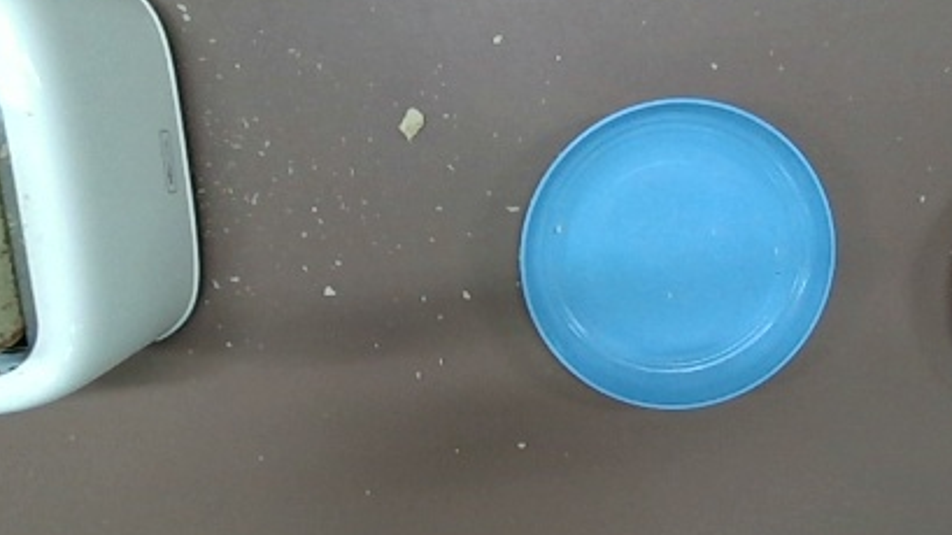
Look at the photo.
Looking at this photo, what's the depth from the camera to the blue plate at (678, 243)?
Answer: about 22.9 inches
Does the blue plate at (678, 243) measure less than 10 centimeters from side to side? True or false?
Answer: false
